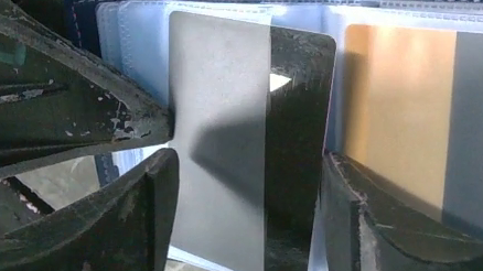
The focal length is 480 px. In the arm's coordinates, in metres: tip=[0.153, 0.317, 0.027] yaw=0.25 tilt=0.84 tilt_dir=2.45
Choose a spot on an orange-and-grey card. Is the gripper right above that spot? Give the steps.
Orange-and-grey card: pixel (441, 85)
Going straight down, the gripper lands at: (249, 161)
Error right in the image ≈ 0.055 m
Error up in the image ≈ 0.029 m
Image right, in the arm's axes = (cos(yaw), sin(yaw)) = (cos(0.25), sin(0.25)) = (0.969, 0.247)
Image up, in the arm's axes = (-sin(yaw), cos(yaw)) = (-0.247, 0.969)
Move = error right · image right + error up · image up = 0.055 · (0.969, 0.247) + 0.029 · (-0.247, 0.969) = (0.046, 0.042) m
Goal = tip + move = (0.153, 0.317) + (0.046, 0.042) = (0.199, 0.359) m
Length of the move = √(0.046² + 0.042²) = 0.062 m
Lined up (within 0.02 m)? 0.062 ≥ 0.02, so no
